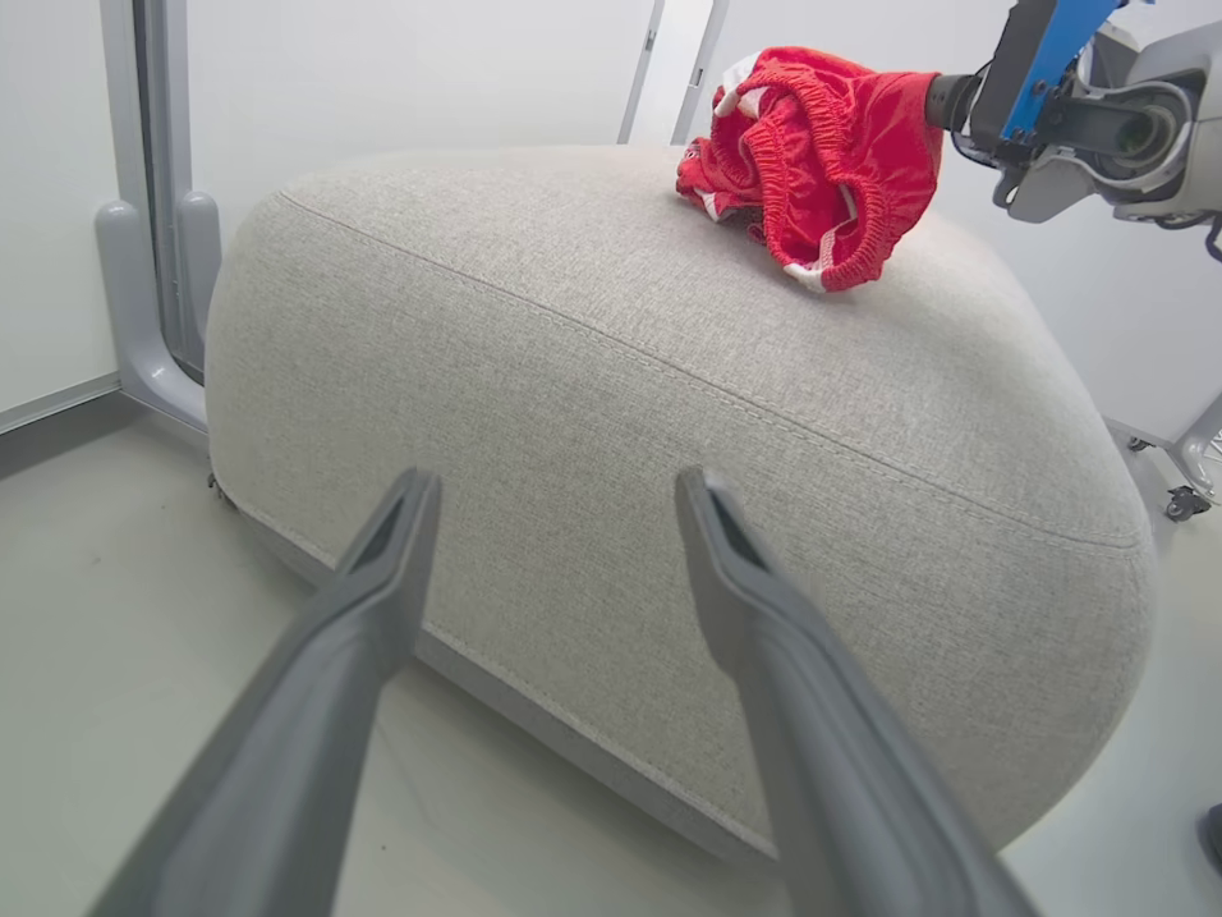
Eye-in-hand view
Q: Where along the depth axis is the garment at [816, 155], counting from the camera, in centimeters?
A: Roughly 32.2 centimeters from the viewpoint.
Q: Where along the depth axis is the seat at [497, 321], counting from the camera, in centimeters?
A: Roughly 30.6 centimeters from the viewpoint.
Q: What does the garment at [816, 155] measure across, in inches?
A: It's about 5.2 inches across.
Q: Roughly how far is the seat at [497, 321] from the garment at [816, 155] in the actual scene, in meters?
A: Best guess: 0.188 meters.
